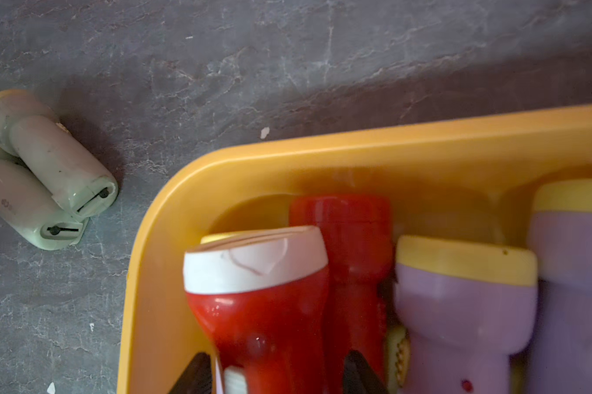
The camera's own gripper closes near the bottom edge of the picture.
1. Horizontal alignment with the orange storage box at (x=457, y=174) requires moving which way, left or right?
right
2. Relative to the TCP, is the red flashlight at (x=352, y=219) off to the right? (Y/N)
Y
3. Along the viewing direction, how far away is the orange storage box? Give it in inches. Roughly is fine.
~4 inches
4. From this vantage point, how far off is the red flashlight at (x=352, y=219)? Give it in inches. Roughly is fine.
~5 inches
5. Vertically, in the gripper's view, how far is the orange storage box from the jaws' center line? Give it in inches. Roughly is fine.
up by 2 inches
